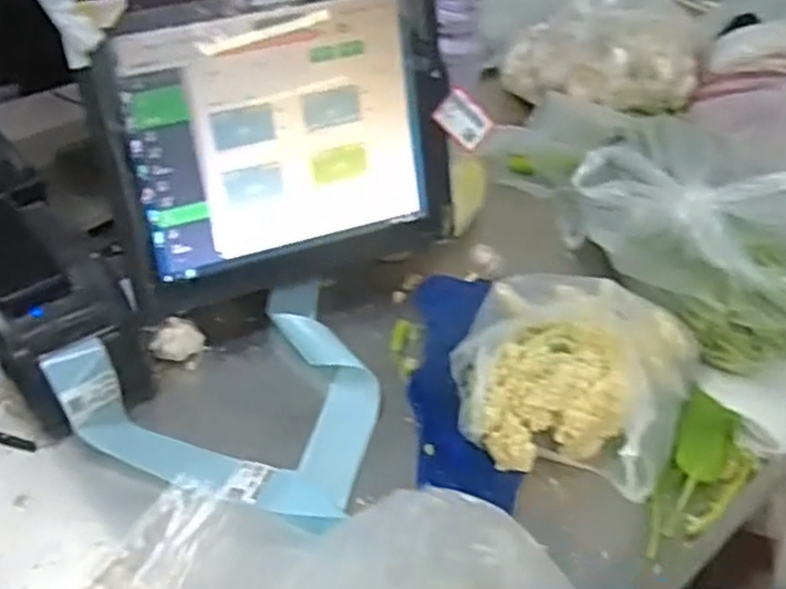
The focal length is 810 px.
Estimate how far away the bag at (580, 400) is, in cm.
86.9
